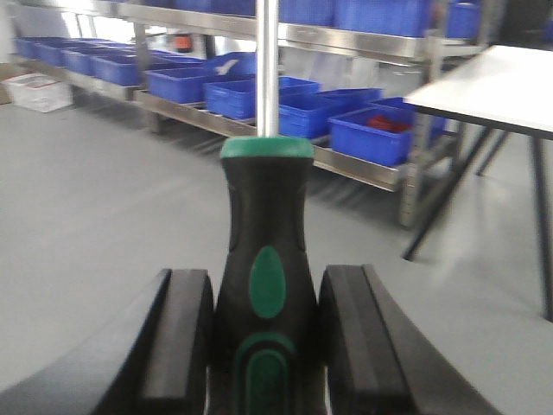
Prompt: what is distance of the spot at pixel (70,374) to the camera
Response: 0.069 meters.

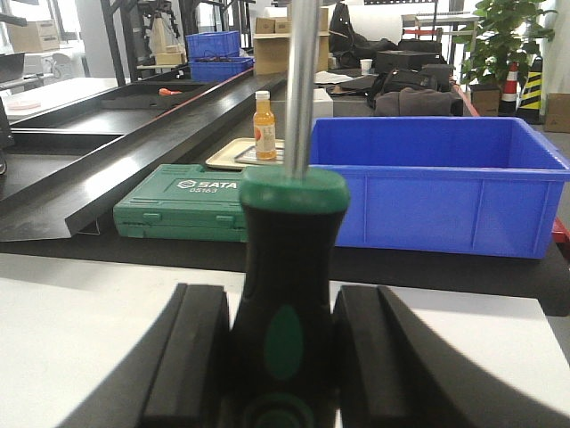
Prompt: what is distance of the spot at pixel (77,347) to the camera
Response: 0.699 meters.

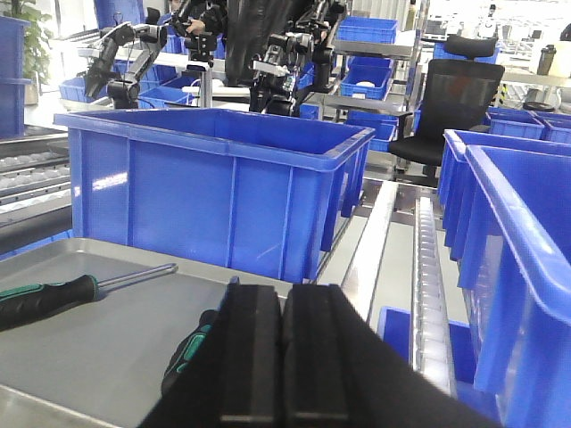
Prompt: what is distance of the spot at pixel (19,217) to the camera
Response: 0.599 meters.

